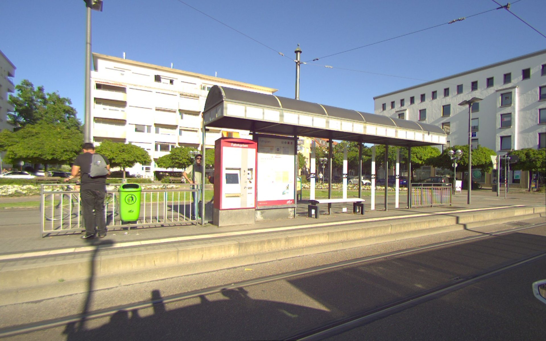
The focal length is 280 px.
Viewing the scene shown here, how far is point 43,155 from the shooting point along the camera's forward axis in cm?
2600

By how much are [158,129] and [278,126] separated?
146 ft

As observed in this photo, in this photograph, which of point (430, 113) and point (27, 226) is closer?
point (27, 226)

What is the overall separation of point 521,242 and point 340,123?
487 cm

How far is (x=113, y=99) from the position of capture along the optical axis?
43.4m

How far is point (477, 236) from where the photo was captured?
695cm

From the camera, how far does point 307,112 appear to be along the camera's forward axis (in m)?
6.40

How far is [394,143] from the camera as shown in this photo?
33.2 feet

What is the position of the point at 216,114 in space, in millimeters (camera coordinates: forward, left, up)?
(5522, 1152, 1108)

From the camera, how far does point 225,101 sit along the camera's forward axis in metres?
5.38

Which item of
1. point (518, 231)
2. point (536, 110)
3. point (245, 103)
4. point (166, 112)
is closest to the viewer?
point (245, 103)

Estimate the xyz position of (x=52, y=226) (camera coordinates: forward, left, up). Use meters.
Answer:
(6.19, 4.92, -1.14)

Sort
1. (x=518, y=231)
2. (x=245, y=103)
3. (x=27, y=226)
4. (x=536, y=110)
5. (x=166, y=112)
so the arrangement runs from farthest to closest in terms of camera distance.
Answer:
1. (x=166, y=112)
2. (x=536, y=110)
3. (x=518, y=231)
4. (x=27, y=226)
5. (x=245, y=103)

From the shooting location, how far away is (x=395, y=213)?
8263 millimetres

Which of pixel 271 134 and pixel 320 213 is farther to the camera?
pixel 320 213

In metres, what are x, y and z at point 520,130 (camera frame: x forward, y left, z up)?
(39.28, -34.39, 5.73)

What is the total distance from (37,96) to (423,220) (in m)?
80.2

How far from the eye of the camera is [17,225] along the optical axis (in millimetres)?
6142

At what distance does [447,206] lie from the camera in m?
10.4

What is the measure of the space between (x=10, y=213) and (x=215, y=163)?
7.19 m

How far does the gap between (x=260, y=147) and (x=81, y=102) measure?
12.9 feet

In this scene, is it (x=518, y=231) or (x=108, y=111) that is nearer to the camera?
(x=518, y=231)

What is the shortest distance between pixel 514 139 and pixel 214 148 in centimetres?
4876
